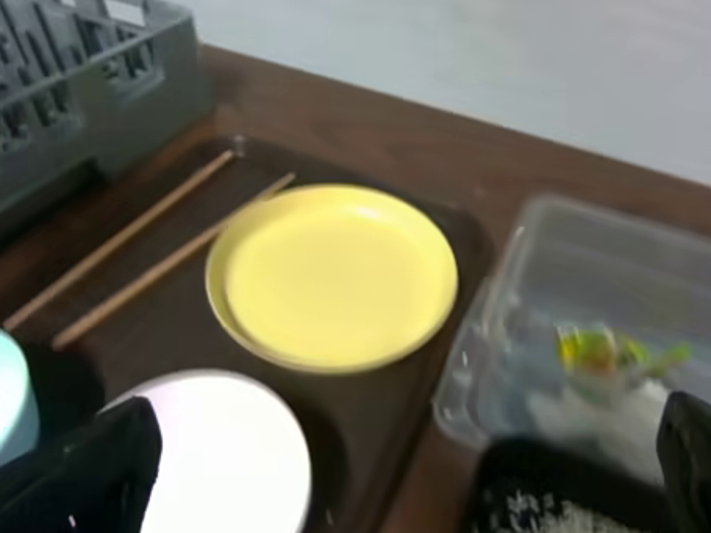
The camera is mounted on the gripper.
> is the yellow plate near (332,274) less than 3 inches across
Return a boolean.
false
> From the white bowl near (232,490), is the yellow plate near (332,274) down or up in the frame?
up
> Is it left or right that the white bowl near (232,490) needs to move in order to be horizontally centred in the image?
right
